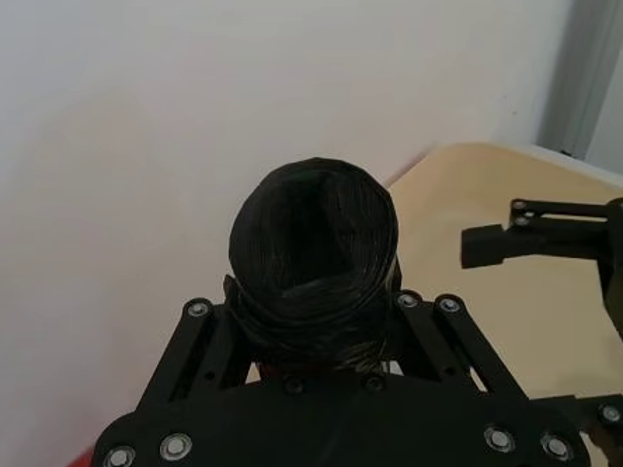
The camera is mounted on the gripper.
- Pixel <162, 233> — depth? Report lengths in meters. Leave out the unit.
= 0.288
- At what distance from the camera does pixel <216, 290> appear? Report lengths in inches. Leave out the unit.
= 13.6
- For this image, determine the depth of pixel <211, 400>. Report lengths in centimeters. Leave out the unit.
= 12.2
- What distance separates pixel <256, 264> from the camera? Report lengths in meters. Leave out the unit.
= 0.146
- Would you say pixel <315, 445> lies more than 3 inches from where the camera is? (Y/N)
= Y.
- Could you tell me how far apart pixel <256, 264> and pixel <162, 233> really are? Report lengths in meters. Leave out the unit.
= 0.156
